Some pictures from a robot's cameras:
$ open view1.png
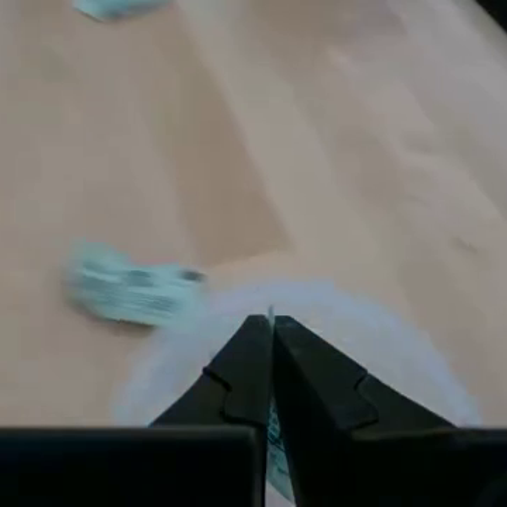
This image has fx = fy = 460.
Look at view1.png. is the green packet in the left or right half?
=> Left
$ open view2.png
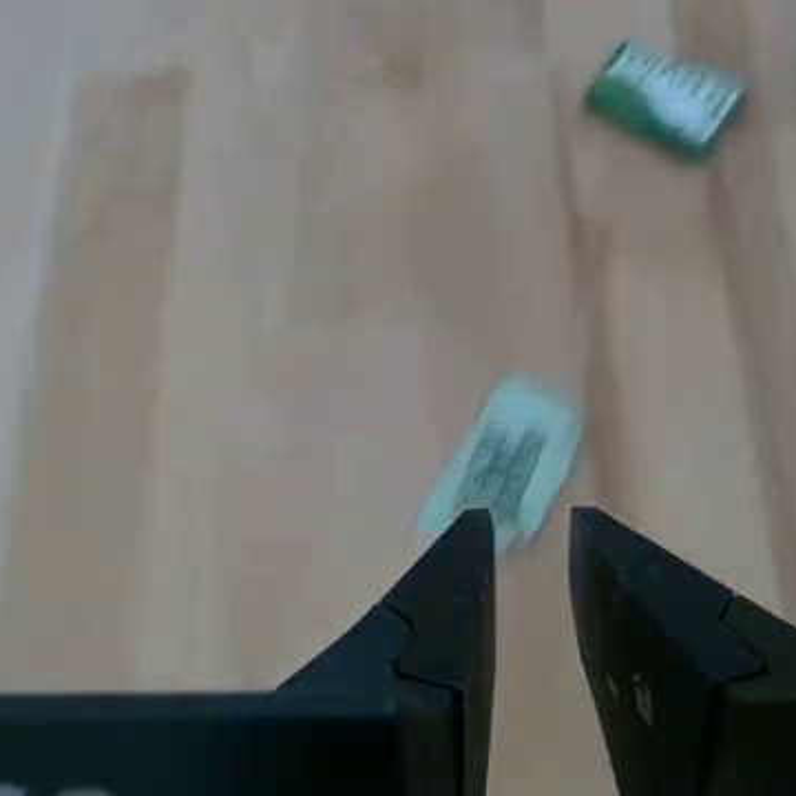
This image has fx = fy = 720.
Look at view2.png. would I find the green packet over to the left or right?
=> Right
